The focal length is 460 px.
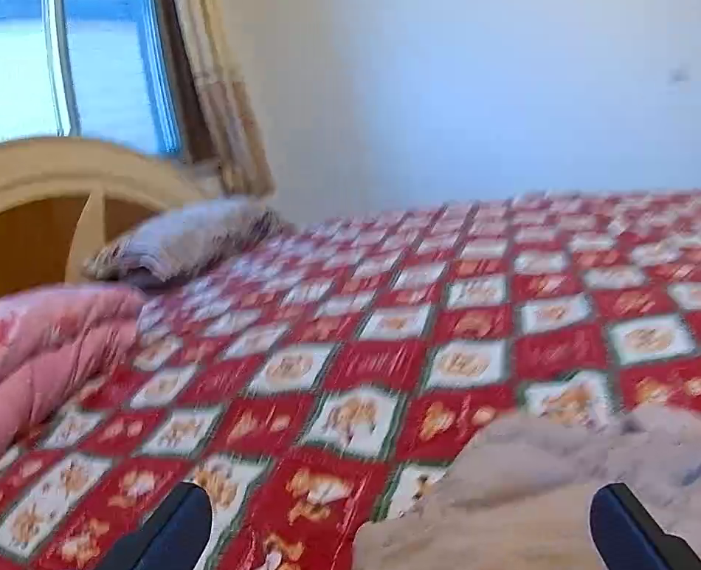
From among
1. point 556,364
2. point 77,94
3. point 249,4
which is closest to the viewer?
point 556,364

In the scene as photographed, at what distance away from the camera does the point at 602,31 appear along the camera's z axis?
1.620 m

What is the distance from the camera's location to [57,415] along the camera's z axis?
1.736ft

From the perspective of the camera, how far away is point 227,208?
53.21 inches

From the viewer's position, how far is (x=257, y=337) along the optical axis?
23.76 inches

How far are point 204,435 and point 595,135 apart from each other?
2039 millimetres

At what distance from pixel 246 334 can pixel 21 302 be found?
409 mm

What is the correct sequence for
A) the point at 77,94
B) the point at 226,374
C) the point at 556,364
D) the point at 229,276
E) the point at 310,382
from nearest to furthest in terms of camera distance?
the point at 556,364, the point at 310,382, the point at 226,374, the point at 229,276, the point at 77,94

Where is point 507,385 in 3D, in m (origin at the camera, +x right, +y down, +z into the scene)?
(0.139, 0.087, 0.381)

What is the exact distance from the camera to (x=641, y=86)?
164.5cm

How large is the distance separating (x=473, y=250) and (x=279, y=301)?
34.4cm

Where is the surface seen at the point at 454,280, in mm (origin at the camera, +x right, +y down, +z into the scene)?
(151, -8, 657)

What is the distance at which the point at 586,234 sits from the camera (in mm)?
765

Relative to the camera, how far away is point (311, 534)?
25.7cm

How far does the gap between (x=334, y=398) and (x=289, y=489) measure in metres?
0.122

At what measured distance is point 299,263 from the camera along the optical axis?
39.46 inches

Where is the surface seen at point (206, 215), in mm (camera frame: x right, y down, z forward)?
(-418, -208, 1276)

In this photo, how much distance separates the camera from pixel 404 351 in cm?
47.2

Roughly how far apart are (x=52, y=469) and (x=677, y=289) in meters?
0.757

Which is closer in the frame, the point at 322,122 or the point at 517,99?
the point at 517,99

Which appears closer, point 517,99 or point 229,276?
point 229,276

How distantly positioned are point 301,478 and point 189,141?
1.776m

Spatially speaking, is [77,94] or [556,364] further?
[77,94]
